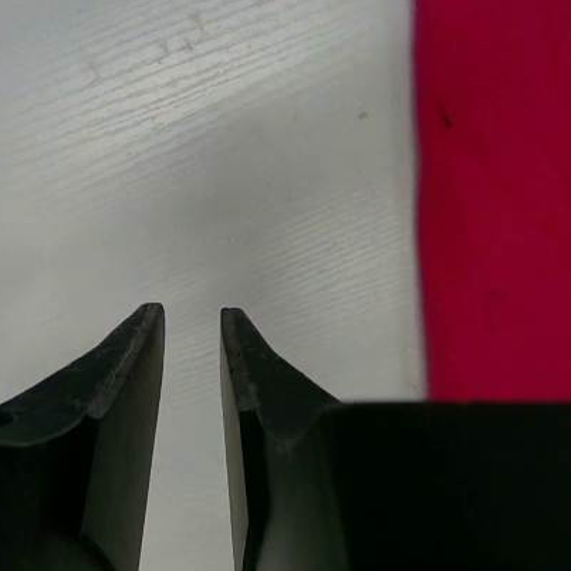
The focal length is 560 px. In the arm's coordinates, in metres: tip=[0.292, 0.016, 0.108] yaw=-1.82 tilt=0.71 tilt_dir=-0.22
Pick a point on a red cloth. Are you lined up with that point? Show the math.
Red cloth: pixel (544, 0)
Where the gripper would land if lowered straight down: (204, 255)
Error right in the picture ~ 0.129 m
Error up in the picture ~ 0.101 m
Picture right, in the arm's axes = (cos(yaw), sin(yaw)) = (cos(-1.82), sin(-1.82)) = (-0.247, -0.969)
Picture up, in the arm's axes = (-sin(yaw), cos(yaw)) = (0.969, -0.247)
Move = error right * picture right + error up * picture up = 0.129 * (-0.247, -0.969) + 0.101 * (0.969, -0.247) = (0.066, -0.150) m
Goal = tip + move = (0.292, 0.016) + (0.066, -0.150) = (0.358, -0.134) m
Distance to move = sqrt(0.066**2 + (-0.150)**2) = 0.164 m
Lined up (within 0.02 m)? 0.164 >= 0.02, so no
